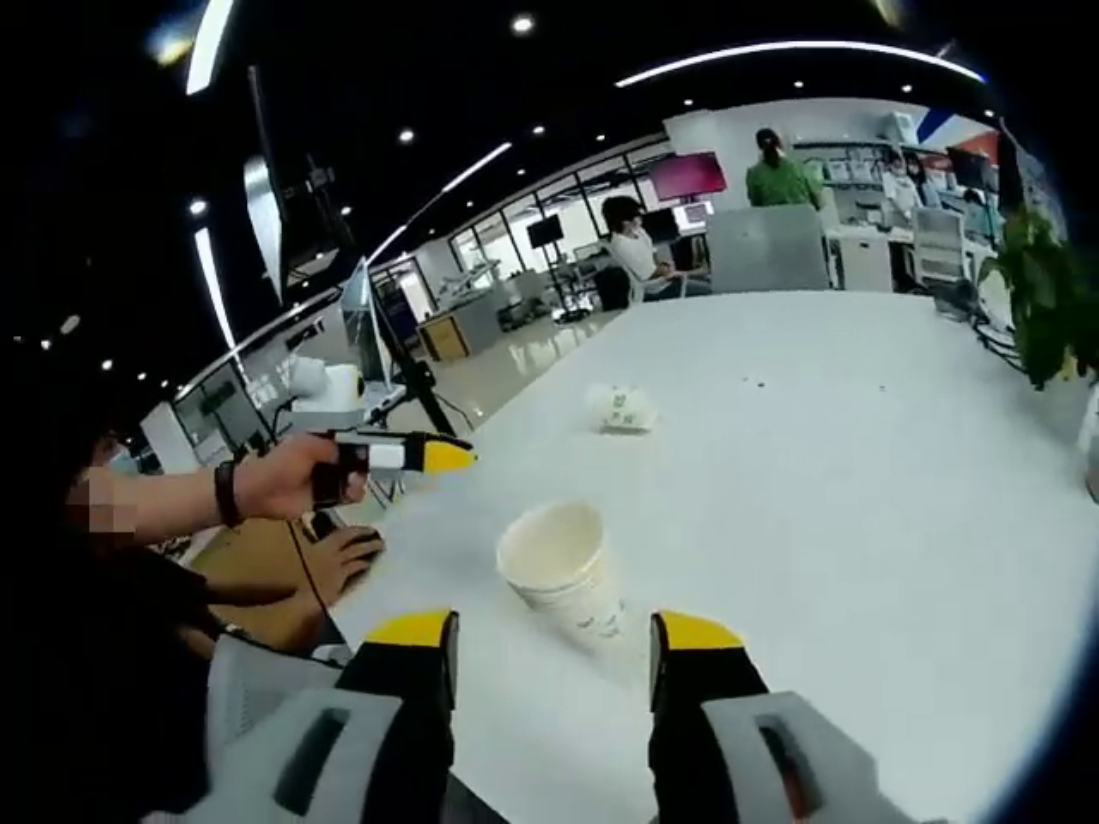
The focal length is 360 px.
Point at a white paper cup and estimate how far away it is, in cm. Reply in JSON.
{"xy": [552, 553], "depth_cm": 24.3}
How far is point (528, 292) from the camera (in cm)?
517.8
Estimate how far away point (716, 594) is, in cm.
25.3
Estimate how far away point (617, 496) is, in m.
0.405
